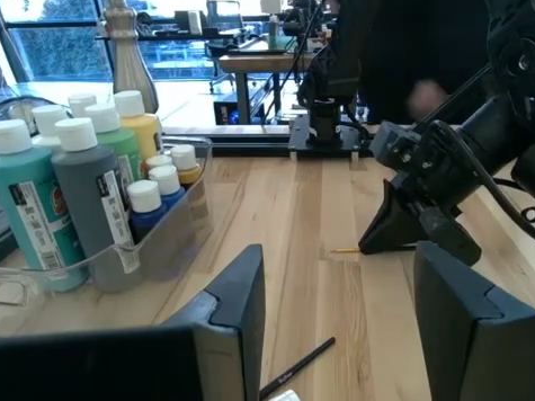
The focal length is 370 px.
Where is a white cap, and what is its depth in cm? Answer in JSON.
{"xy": [8, 132], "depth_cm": 29.3}
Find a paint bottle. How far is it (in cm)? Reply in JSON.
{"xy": [18, 168], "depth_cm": 29.5}
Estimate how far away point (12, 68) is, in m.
3.897
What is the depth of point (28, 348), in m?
0.040
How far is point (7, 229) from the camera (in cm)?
43.2
